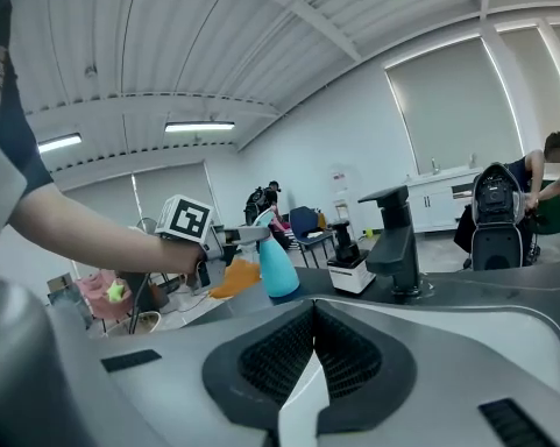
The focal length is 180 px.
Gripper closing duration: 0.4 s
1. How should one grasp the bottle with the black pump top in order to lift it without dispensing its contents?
Grip the body, not the pump.
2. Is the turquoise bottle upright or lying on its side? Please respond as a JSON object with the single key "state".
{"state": "upright"}
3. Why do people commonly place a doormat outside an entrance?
A doormat allows people to wipe dirt and moisture from their shoes before entering.
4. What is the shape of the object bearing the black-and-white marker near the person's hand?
The object bearing the marker is shaped like a cube.
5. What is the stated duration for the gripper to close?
The stated gripper closing duration is 0.4 s.
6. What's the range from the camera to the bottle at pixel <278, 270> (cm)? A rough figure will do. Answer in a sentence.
From the lens, the bottle at pixel <278, 270> is about 42 centimetres away.
